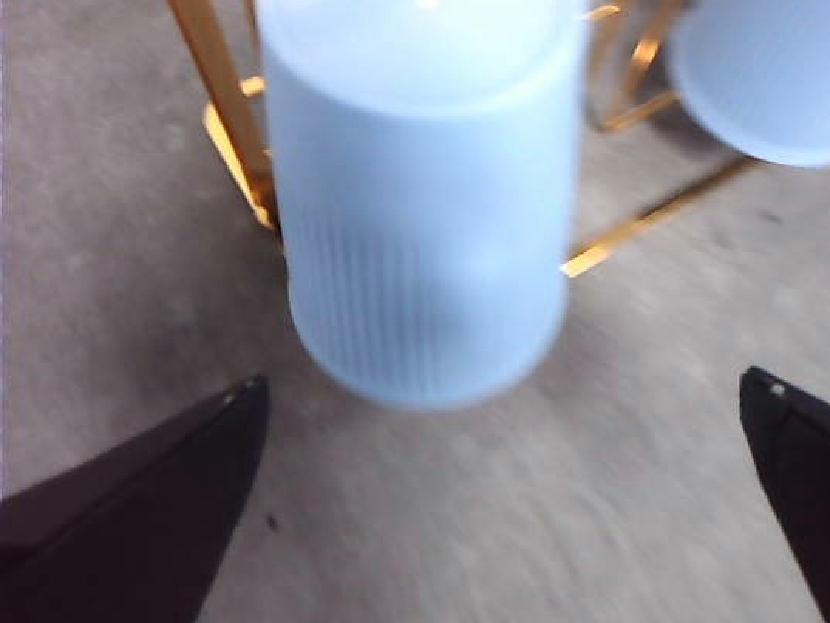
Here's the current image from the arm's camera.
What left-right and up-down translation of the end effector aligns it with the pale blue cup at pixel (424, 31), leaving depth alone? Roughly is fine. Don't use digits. Left by one centimetre, then up by seven centimetres
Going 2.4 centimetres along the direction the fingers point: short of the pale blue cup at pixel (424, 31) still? Nope
